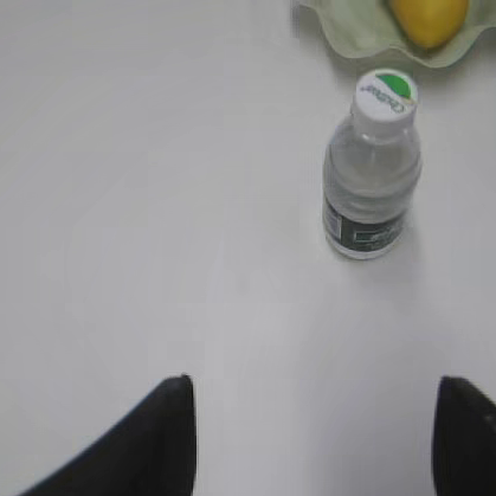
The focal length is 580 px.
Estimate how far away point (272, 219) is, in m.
0.45
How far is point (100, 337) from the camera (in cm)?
42.6
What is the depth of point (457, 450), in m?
0.10
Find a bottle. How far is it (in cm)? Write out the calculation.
Pixel: (371, 182)
Edges: (326, 149), (418, 178)
Size in pixels = √((418 - 326)² + (178 - 149)²) = 96 px
Actual size ≈ 5.6 cm
Distance from the camera = focal length · actual size / size in pixels = 580 · 5.6 / 96 = 33.8 cm
